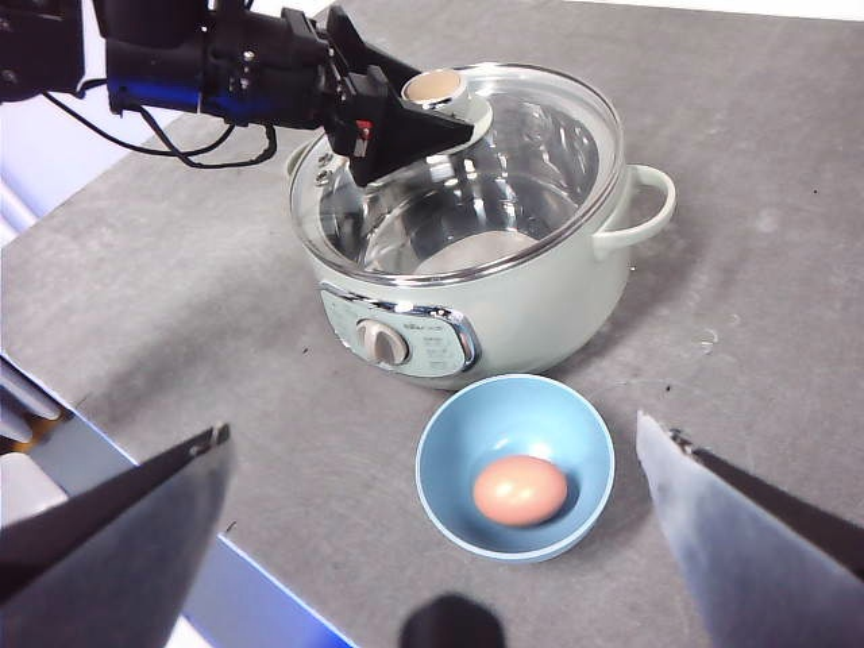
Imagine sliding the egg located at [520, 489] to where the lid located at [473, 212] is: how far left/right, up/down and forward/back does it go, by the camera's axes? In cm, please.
2.1 cm left; 20.0 cm up; 16.6 cm forward
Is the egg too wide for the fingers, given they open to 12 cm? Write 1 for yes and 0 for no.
0
